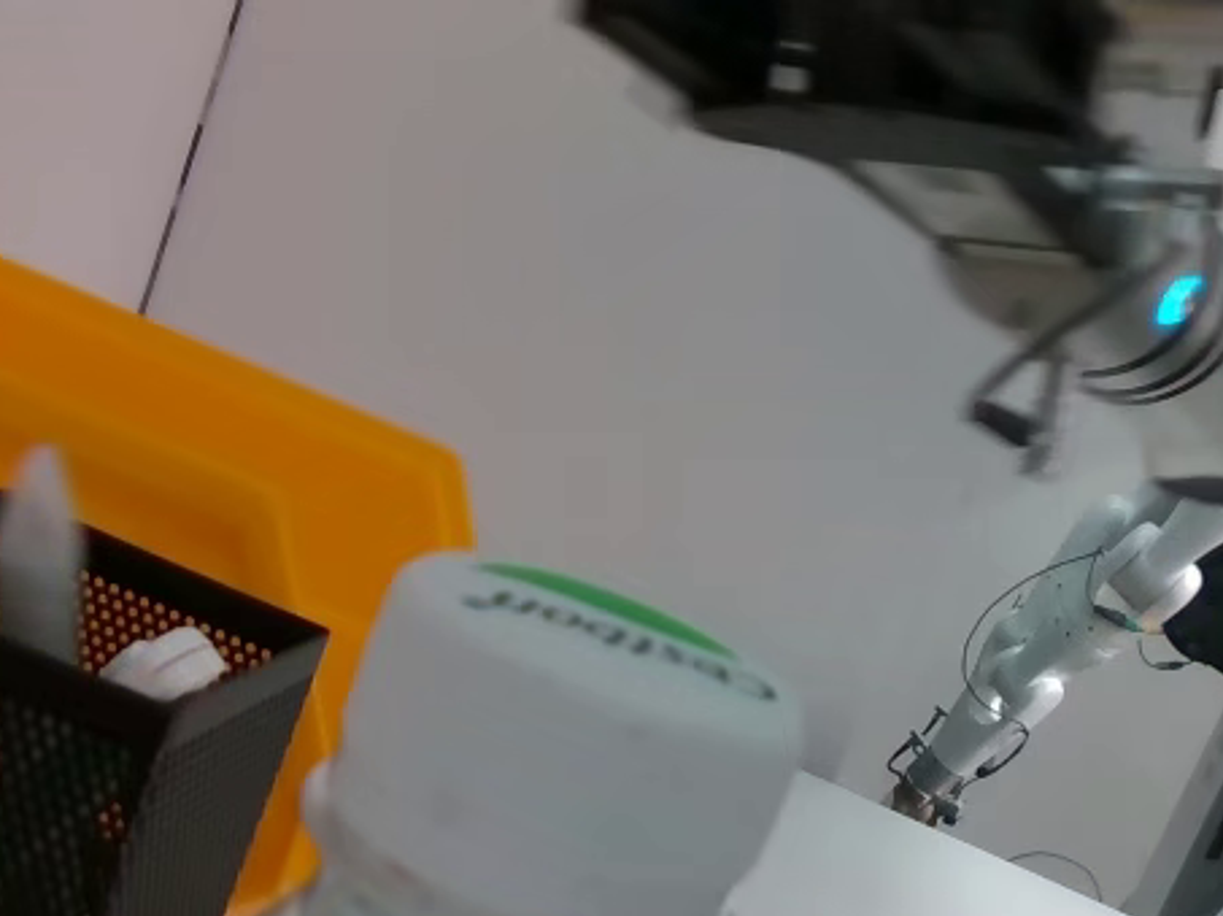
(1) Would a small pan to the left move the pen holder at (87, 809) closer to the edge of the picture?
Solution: No
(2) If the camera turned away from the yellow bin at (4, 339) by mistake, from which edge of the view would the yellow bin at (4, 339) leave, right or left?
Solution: Left
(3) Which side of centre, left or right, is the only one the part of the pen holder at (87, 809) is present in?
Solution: Left
